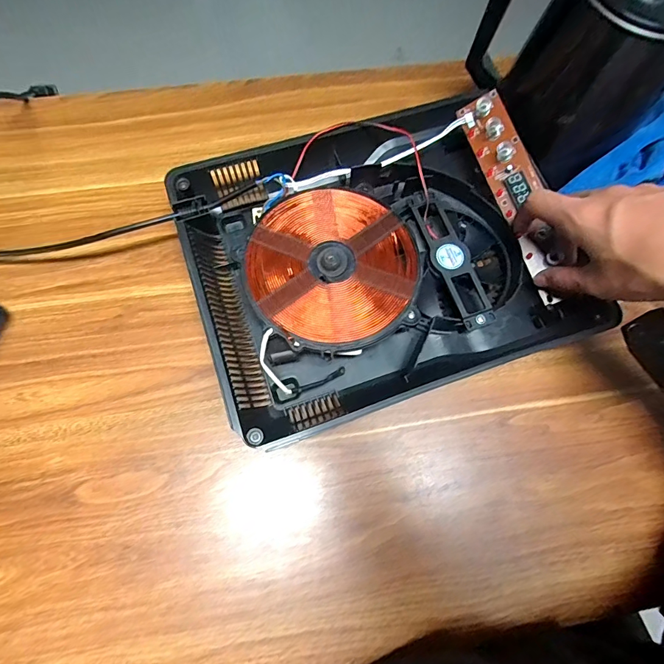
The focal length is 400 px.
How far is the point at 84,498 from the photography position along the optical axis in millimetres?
341

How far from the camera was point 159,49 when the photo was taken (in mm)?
2147

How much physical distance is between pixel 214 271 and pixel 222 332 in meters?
0.06

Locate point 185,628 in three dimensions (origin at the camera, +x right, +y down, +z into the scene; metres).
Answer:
(-0.115, 0.234, 0.317)

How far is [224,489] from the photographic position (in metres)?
0.35

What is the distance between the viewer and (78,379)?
14.57 inches

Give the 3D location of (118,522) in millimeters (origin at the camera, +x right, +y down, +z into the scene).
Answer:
(-179, 160, 337)

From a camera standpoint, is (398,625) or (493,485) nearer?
(398,625)

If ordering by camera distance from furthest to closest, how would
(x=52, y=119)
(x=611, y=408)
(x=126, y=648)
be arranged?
(x=52, y=119)
(x=611, y=408)
(x=126, y=648)

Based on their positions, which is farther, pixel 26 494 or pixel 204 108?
pixel 204 108

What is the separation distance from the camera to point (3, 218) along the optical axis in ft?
1.36

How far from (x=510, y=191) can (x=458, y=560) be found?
1.091ft

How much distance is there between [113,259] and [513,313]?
39.7cm

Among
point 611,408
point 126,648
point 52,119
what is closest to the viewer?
point 126,648

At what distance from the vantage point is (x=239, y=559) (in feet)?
1.09

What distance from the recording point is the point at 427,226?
381 millimetres

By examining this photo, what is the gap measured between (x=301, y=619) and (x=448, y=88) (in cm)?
54.5

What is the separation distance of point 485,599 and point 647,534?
15.5 centimetres

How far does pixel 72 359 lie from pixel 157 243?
0.14 meters

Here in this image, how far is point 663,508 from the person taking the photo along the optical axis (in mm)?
355

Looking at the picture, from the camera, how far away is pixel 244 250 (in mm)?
360

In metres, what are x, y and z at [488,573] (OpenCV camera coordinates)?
(0.129, 0.199, 0.332)
